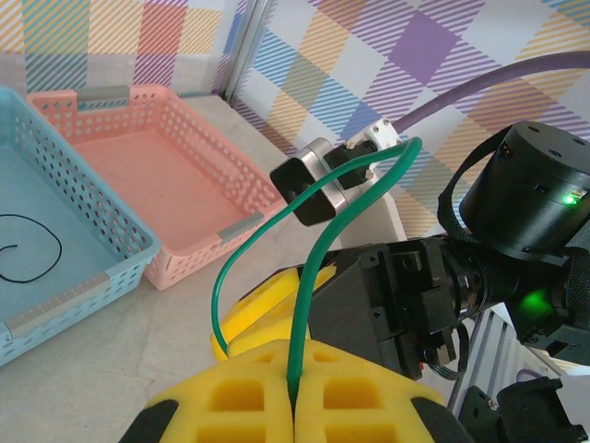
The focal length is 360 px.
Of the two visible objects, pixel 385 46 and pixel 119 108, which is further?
pixel 385 46

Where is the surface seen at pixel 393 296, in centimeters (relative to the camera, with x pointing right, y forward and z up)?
(4.9, 17.1, -3.5)

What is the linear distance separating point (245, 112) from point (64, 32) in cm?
42.4

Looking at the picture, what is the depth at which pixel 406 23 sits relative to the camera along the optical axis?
62.0 cm

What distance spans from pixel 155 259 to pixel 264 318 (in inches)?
10.30

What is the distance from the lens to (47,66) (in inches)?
20.79

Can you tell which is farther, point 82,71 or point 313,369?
point 82,71

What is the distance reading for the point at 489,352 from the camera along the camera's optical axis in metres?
0.608

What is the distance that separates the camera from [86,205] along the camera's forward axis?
416 millimetres

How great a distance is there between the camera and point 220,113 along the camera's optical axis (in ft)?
2.519

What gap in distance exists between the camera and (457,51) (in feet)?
1.935

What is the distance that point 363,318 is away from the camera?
0.513 ft

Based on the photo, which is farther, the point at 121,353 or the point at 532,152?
the point at 121,353

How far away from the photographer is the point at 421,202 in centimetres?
70.7

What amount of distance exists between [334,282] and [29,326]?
0.253 metres

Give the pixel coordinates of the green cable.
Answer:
(318, 254)

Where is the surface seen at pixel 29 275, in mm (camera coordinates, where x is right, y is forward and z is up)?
(-269, 369, -54)

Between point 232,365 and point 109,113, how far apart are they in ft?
1.839
